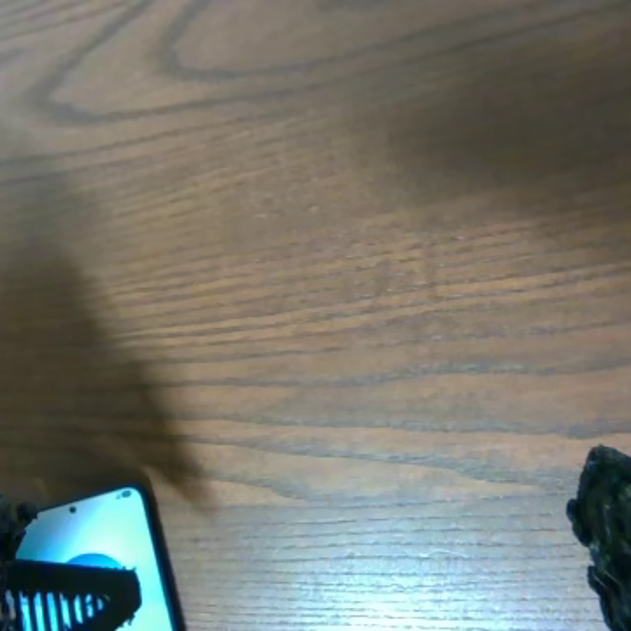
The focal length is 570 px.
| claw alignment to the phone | left by 9.2 centimeters, down by 15.7 centimeters |
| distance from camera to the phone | 29.7 centimeters |
